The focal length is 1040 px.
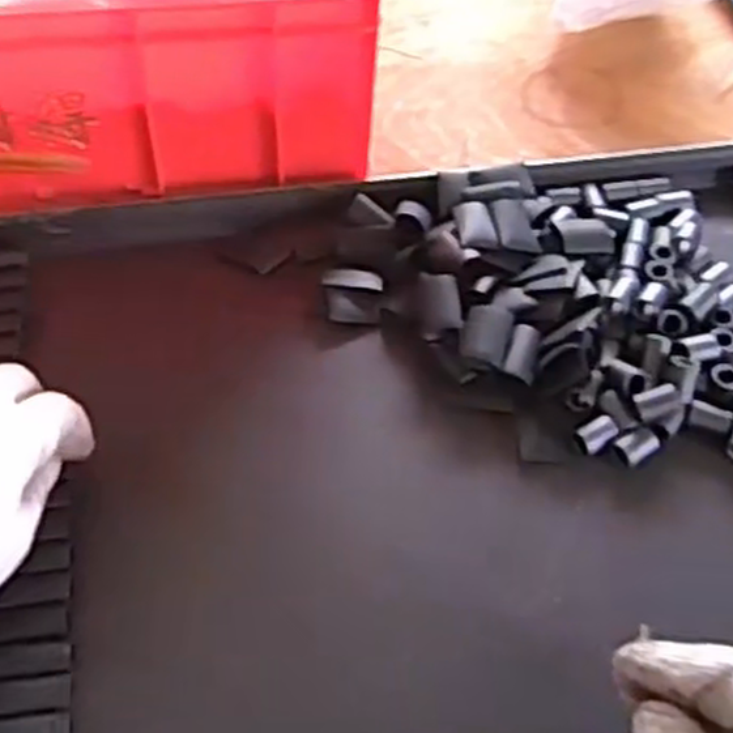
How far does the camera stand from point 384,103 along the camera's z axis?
26.59 inches

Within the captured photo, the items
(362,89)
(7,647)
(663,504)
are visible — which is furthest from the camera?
(362,89)

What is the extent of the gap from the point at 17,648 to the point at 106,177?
269mm

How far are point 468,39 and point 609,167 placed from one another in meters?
0.16

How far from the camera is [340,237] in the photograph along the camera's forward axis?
58.8cm

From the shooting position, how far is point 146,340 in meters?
0.55

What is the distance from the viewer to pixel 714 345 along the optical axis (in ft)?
1.77

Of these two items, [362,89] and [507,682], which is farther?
[362,89]

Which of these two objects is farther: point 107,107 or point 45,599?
point 107,107

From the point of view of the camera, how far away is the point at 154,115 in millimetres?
555

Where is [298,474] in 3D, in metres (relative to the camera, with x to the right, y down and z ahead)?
(-0.034, 0.053, 0.518)

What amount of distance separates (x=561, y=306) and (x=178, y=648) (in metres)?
0.25

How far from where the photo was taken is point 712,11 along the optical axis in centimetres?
72.6

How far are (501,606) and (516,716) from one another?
0.152 ft

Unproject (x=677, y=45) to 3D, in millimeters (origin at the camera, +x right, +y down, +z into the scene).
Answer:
(212, -221, 714)

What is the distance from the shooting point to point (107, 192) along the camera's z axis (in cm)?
59.4

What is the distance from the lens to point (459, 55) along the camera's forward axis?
709mm

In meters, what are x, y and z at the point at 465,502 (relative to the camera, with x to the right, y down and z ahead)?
(0.046, 0.064, 0.507)

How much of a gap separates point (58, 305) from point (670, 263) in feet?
1.10

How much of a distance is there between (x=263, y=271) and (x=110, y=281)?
0.09 m

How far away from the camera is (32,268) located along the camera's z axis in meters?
0.56

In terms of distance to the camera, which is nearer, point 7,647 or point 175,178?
point 7,647

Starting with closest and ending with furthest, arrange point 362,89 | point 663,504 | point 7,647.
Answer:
point 7,647
point 663,504
point 362,89
